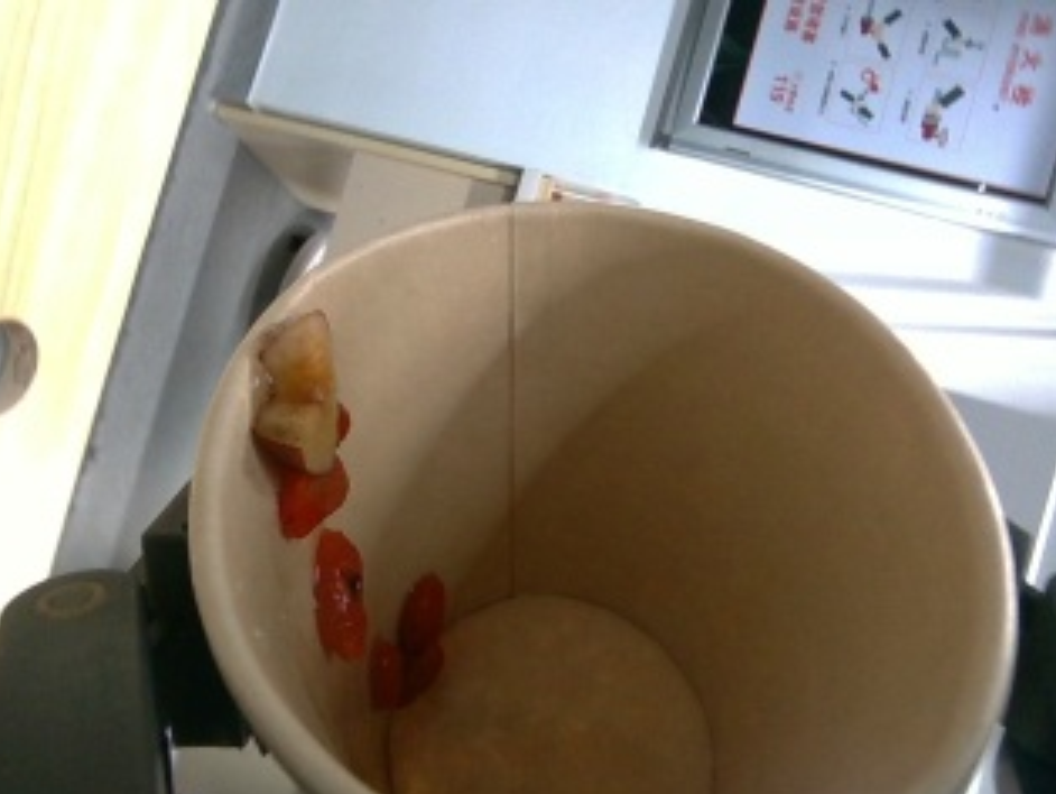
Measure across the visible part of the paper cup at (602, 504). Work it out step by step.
Physical size ≈ 7.8 cm
Opposite edges: (193, 504), (993, 504)
Size in the image = 993 - 193 = 800 px
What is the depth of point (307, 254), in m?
2.063
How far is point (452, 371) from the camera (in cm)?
11.3
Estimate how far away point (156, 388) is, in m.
1.610
